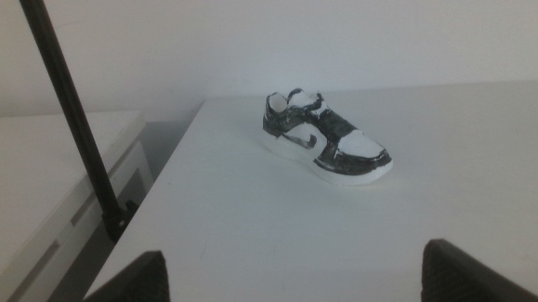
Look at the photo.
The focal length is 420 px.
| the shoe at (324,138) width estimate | 6.3 cm |
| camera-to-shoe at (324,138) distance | 42.3 cm |
